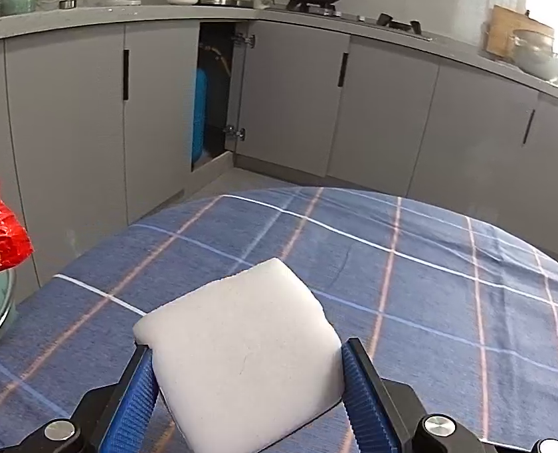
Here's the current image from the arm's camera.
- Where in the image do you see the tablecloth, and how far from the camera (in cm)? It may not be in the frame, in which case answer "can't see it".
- x=481, y=316, 32 centimeters
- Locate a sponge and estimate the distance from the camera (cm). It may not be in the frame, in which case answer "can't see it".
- x=245, y=359, 11 centimeters
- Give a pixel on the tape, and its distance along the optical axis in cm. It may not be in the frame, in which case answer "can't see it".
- can't see it
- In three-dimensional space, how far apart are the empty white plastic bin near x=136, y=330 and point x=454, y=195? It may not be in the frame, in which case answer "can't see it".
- can't see it
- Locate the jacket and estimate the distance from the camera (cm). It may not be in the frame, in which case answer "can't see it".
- can't see it
